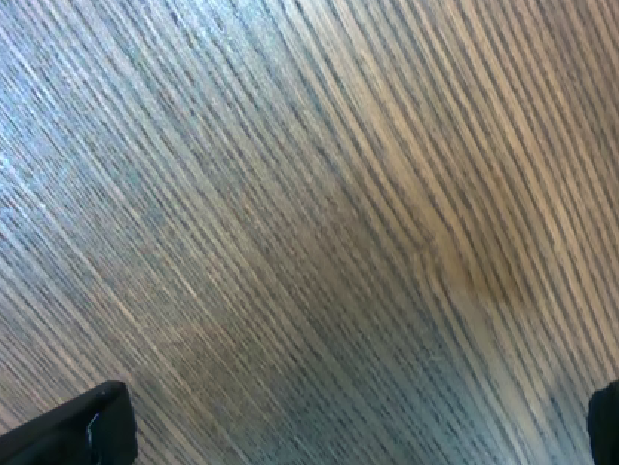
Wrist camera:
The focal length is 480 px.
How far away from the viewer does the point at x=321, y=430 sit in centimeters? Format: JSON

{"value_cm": 12}

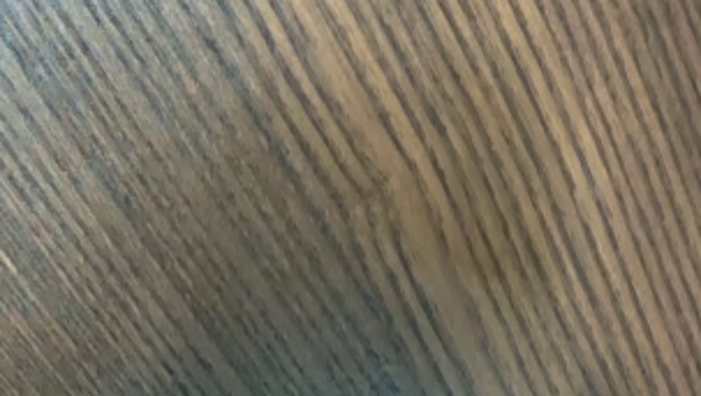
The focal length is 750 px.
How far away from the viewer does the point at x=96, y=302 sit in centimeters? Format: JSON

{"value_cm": 11}

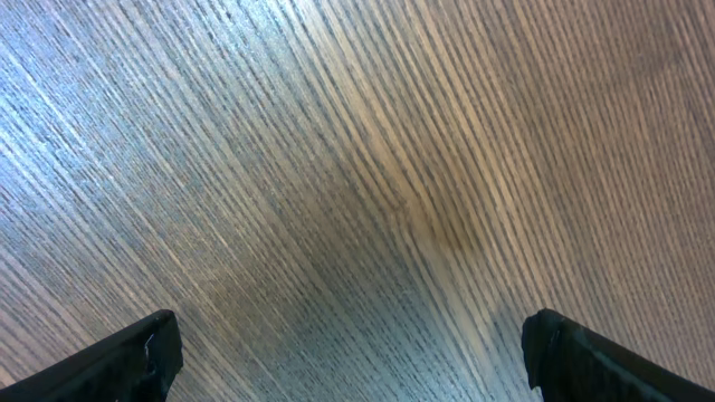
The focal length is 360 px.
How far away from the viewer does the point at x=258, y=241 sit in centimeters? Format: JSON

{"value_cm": 11}

